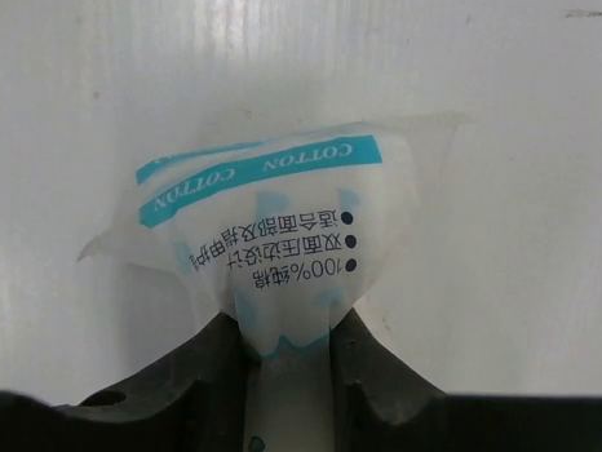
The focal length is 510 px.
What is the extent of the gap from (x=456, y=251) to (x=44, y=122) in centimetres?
14.9

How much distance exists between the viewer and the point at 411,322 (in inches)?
7.73

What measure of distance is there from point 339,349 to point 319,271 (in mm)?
21

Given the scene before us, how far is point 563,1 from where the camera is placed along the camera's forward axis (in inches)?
6.78

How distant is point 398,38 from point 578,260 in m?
0.114

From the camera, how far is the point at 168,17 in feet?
0.516

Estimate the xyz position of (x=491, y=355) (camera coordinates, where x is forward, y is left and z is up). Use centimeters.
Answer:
(20.6, -7.9, -5.4)

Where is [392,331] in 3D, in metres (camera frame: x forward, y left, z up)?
(0.196, -0.036, -0.041)

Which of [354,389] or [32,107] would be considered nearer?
[354,389]

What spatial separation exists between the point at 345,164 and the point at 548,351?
0.148 meters

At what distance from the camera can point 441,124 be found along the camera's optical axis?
177mm

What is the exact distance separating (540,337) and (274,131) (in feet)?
0.455

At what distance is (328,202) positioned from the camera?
0.377 ft

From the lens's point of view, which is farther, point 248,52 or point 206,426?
point 248,52

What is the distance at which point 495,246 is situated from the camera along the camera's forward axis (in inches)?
7.58

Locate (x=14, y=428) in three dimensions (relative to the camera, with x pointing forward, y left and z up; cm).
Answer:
(3.5, 2.0, -1.4)

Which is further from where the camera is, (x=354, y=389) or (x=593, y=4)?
(x=593, y=4)

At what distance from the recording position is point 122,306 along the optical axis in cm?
17.9

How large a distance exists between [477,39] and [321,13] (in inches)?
2.13

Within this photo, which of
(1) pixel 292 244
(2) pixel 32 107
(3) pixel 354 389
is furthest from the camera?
(2) pixel 32 107

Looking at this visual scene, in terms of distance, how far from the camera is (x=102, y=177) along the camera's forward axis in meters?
0.167

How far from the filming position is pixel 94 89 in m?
0.160

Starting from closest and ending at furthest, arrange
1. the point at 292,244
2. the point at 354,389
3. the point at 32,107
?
1. the point at 354,389
2. the point at 292,244
3. the point at 32,107
